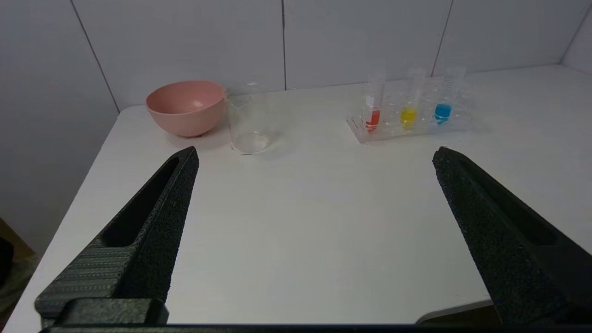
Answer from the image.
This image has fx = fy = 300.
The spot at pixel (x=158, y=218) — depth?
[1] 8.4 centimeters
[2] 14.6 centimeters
1

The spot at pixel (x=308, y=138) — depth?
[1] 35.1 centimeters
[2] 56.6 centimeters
2

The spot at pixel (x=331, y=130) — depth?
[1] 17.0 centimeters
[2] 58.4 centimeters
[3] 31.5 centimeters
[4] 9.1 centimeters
2

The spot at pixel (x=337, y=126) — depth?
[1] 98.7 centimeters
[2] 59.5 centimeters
2

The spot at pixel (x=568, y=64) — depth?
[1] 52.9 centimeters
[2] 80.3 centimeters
2

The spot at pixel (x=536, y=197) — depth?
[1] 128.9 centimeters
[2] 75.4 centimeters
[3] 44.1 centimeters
3

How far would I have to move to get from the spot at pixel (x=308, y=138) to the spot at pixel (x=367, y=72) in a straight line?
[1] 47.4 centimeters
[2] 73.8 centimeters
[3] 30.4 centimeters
3

